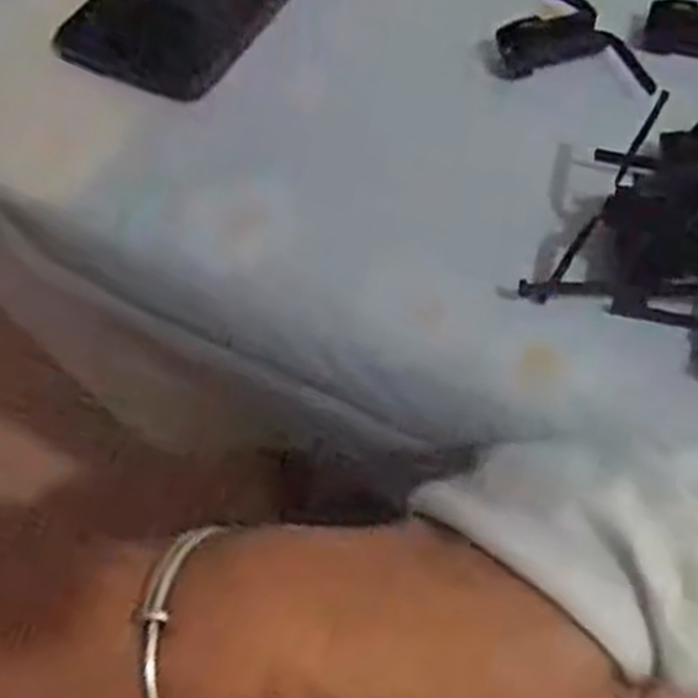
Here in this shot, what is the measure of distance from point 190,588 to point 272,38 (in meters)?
0.278

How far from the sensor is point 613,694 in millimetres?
233

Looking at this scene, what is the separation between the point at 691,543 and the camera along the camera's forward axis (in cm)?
23.4

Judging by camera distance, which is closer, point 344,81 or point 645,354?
point 645,354

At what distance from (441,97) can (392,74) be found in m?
0.025

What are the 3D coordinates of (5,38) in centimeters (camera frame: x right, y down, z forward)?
(-15.0, -13.6, 45.1)

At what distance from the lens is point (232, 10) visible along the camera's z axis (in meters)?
0.456

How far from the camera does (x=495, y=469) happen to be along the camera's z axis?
0.877 ft

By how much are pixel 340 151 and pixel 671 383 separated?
0.532ft

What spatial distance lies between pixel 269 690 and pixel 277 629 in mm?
15

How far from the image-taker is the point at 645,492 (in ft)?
0.807

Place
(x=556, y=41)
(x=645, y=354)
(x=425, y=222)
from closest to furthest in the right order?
(x=645, y=354)
(x=425, y=222)
(x=556, y=41)

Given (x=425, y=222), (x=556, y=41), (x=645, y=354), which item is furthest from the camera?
(x=556, y=41)

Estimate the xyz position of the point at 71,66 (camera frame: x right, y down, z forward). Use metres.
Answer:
(-0.120, -0.123, 0.445)

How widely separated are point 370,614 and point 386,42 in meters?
0.281

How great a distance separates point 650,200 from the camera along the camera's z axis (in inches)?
14.52

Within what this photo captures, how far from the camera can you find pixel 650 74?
41.0 centimetres

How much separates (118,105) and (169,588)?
9.81 inches

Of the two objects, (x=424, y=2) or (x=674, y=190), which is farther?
(x=424, y=2)

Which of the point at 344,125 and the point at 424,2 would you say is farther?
the point at 424,2

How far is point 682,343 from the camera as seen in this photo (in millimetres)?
347

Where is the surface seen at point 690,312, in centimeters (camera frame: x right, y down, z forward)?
(12.4, -1.3, 35.1)

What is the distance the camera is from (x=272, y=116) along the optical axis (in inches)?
16.53
